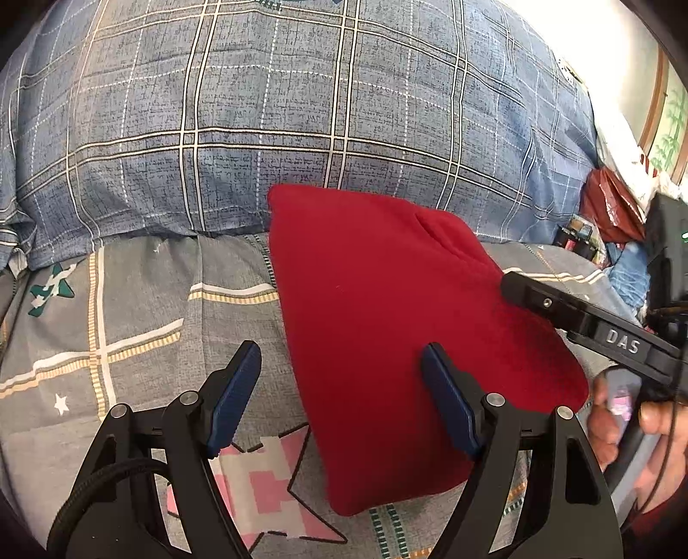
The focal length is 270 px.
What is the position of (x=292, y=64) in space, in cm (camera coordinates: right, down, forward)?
(-4.8, -21.5, 19.5)

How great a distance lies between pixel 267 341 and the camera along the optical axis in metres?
0.168

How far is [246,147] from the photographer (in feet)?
0.710

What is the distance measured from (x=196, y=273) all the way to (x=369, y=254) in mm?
143

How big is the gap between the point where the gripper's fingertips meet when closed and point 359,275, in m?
0.046

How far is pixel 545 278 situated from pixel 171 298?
45.3cm

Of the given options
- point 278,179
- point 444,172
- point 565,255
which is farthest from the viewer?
point 565,255

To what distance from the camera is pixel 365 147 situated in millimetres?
256

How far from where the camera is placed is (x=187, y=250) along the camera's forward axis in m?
0.227

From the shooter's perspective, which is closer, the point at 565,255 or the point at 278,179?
the point at 278,179

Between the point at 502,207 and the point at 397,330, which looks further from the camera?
the point at 502,207

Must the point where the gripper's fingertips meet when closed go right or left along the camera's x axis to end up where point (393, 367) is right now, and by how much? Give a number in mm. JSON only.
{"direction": "right", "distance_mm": 24}

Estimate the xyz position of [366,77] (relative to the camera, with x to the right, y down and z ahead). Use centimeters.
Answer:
(2.8, -22.0, 22.3)

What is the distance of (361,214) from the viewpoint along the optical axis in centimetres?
20.3

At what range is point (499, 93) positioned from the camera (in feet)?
0.848

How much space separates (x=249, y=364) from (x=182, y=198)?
20.9 centimetres

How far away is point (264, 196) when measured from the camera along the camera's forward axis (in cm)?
25.3

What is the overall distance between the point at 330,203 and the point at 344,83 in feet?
0.467

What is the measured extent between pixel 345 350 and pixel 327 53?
0.279m

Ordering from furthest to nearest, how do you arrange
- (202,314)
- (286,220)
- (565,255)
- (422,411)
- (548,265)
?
1. (565,255)
2. (548,265)
3. (286,220)
4. (202,314)
5. (422,411)

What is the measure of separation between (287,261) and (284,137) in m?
0.138

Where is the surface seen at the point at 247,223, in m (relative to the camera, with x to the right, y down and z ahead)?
(-0.100, -0.062, 0.266)

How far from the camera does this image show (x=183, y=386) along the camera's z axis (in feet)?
0.428

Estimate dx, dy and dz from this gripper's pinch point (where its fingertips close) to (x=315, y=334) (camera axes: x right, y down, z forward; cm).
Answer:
(-1.3, -0.8, 0.4)

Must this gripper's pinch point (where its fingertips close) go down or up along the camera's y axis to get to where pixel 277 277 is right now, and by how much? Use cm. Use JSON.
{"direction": "up", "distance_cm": 3.7}

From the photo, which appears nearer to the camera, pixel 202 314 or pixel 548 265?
pixel 202 314

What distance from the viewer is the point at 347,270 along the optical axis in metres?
0.157
